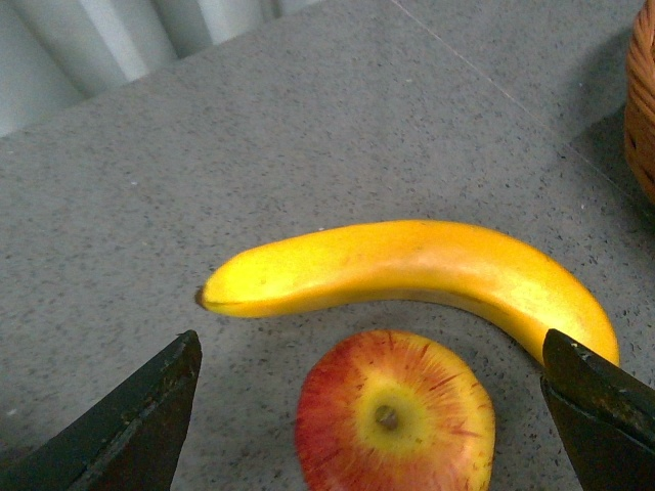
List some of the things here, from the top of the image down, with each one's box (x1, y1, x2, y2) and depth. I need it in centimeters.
white curtain: [0, 0, 318, 136]; 29.9 cm
yellow banana: [201, 220, 619, 365]; 17.3 cm
red yellow apple: [295, 330, 495, 491]; 12.9 cm

